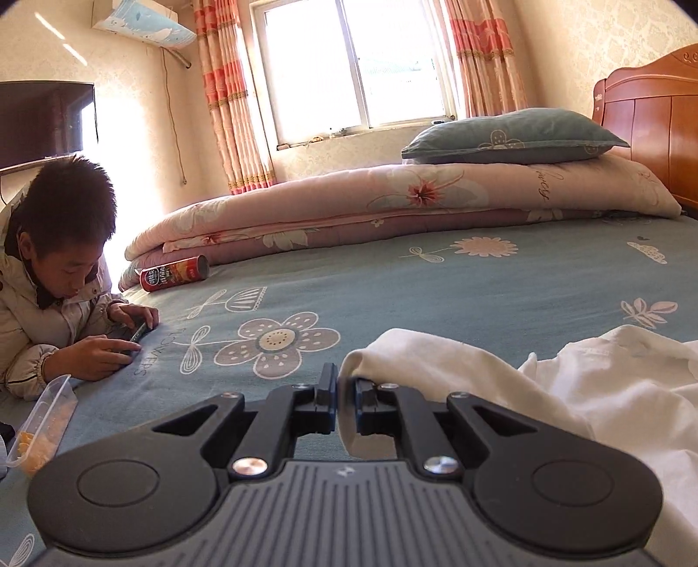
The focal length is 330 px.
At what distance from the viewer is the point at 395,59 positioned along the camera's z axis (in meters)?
2.006

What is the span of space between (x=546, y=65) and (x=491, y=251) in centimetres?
212.6

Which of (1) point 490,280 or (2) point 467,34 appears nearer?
(1) point 490,280

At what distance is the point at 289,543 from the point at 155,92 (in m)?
2.645

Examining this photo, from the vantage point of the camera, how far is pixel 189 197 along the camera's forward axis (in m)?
2.199

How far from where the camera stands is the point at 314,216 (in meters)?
0.865

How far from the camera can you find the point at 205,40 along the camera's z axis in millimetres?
1832

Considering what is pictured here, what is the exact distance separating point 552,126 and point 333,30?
2112mm

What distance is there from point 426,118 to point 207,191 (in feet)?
6.025

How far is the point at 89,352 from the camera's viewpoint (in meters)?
0.408

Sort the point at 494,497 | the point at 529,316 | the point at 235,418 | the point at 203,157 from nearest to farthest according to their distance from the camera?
1. the point at 494,497
2. the point at 235,418
3. the point at 529,316
4. the point at 203,157

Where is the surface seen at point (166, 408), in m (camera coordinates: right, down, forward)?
(-0.215, 0.137, 0.332)

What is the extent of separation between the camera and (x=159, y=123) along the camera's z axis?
180.1 cm

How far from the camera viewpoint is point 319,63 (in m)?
2.074

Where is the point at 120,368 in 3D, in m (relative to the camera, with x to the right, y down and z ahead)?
(-0.377, 0.124, 0.439)

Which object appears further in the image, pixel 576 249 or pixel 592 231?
pixel 592 231

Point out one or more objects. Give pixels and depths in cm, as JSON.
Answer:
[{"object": "crisp tube", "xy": [175, 273], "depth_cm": 79.0}]

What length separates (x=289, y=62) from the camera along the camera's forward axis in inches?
82.15
